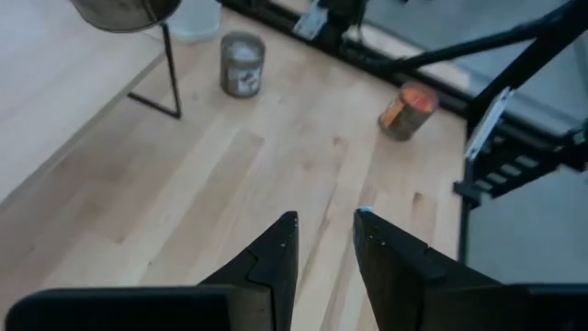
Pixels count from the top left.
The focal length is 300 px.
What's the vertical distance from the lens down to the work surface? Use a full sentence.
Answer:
The camera is 0.422 m above the work surface.
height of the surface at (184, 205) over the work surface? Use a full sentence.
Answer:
Relative to the work surface, the height of the surface at (184, 205) is 0.000 m.
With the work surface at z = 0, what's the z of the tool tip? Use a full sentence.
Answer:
The fingertips are 0.323 m off the work surface.
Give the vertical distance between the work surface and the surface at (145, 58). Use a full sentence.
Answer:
Measured up from the work surface, the surface at (145, 58) is at 0.146 m.
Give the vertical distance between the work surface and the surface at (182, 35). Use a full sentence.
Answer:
Measured up from the work surface, the surface at (182, 35) is at 0.017 m.
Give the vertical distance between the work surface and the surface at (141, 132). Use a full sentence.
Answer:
Measured up from the work surface, the surface at (141, 132) is at 0.000 m.
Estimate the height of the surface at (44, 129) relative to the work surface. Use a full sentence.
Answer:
Measured up from the work surface, the surface at (44, 129) is at 0.146 m.
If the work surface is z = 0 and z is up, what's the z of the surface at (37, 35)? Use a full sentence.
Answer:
The surface at (37, 35) is 0.147 m above the work surface.
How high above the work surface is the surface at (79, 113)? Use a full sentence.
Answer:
The surface at (79, 113) is 0.146 m above the work surface.
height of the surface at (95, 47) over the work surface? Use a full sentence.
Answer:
Relative to the work surface, the height of the surface at (95, 47) is 0.147 m.
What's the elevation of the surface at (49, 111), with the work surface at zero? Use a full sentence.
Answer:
Measured up from the work surface, the surface at (49, 111) is at 0.146 m.
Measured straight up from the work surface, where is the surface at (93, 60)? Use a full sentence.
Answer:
Measured up from the work surface, the surface at (93, 60) is at 0.147 m.
